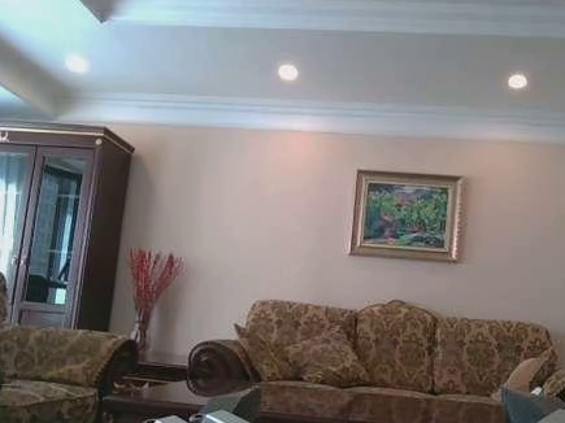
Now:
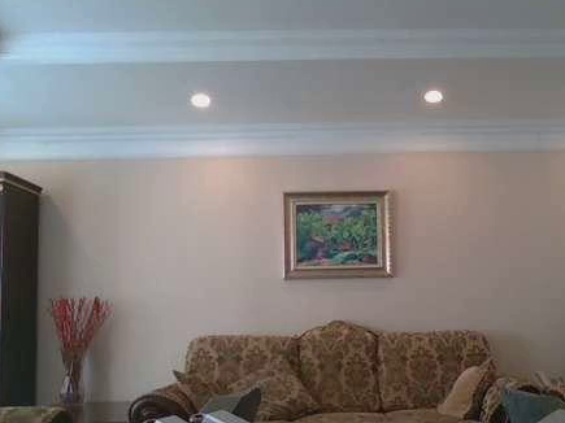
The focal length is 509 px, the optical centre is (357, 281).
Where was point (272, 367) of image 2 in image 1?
[328, 336]
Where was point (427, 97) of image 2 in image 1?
[511, 82]
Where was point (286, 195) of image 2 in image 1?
[360, 172]
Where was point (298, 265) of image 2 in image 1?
[364, 242]
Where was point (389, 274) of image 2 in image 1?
[454, 259]
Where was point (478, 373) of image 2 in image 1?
[537, 362]
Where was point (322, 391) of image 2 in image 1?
[375, 365]
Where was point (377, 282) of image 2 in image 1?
[441, 266]
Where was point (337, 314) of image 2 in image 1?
[398, 293]
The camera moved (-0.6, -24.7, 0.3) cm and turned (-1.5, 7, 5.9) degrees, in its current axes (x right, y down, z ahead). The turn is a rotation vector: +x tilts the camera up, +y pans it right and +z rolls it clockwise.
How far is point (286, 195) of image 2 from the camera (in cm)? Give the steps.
Match in image 1: (360, 172)
Lens distortion: small
With the camera's turn undone = (360, 172) rotated by (1.5, -7, -5.9) degrees = (285, 161)
Parallax in y = 161 − 195 = -34 px
Pixels from centre = 161 − 281 = -120 px
Depth = (focal length × move down − pixels from centre × move ahead) / parallax = (509 × (-24.7) − (-120) × 0.3) / (-34) = (-12572.3 − (-36)) / (-34) = -12536.3 / (-34) = 368.7 cm
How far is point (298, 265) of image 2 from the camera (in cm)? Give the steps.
Match in image 1: (364, 242)
Lens distortion: small
With the camera's turn undone = (364, 242) rotated by (1.5, -7, -5.9) degrees = (297, 231)
Parallax in y = 231 − 265 = -34 px
Pixels from centre = 231 − 281 = -50 px
Depth = (focal length × move down − pixels from centre × move ahead) / parallax = (509 × (-24.7) − (-50) × 0.3) / (-34) = (-12572.3 − (-15)) / (-34) = -12557.3 / (-34) = 369.3 cm
